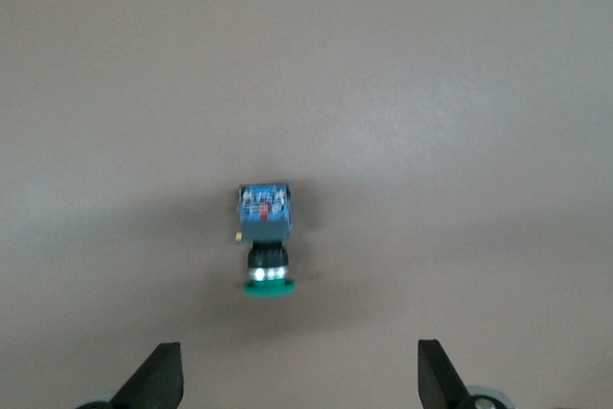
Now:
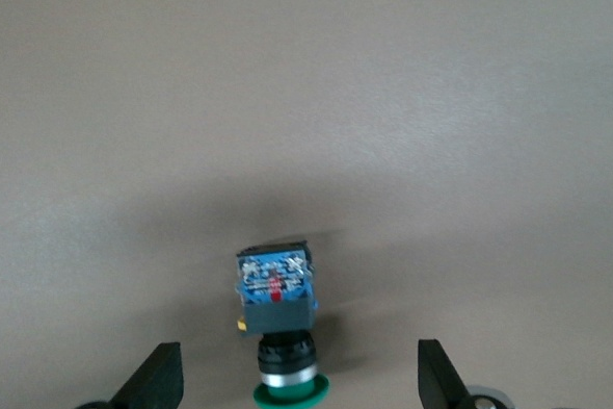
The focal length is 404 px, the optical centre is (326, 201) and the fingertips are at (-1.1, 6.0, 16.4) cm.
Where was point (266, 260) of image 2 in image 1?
[259, 192]
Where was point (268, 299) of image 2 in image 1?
[258, 218]
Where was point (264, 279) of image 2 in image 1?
[257, 205]
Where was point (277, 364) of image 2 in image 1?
[261, 261]
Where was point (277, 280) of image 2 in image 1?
[266, 205]
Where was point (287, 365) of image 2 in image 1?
[267, 263]
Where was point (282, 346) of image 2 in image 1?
[265, 249]
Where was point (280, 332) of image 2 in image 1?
[264, 240]
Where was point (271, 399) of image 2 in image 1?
[254, 286]
